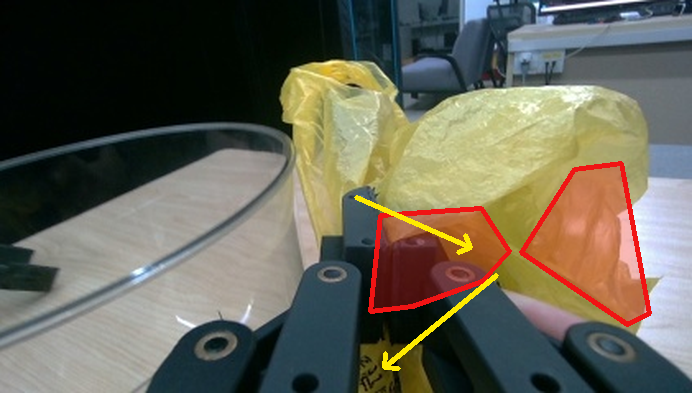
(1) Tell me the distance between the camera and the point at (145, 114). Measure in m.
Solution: Roughly 1.19 m.
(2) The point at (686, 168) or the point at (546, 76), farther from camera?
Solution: The point at (686, 168).
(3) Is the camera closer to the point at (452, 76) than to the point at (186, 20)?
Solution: No.
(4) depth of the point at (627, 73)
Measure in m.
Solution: Roughly 1.25 m.
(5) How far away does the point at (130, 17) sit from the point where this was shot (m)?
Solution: Roughly 1.12 m.
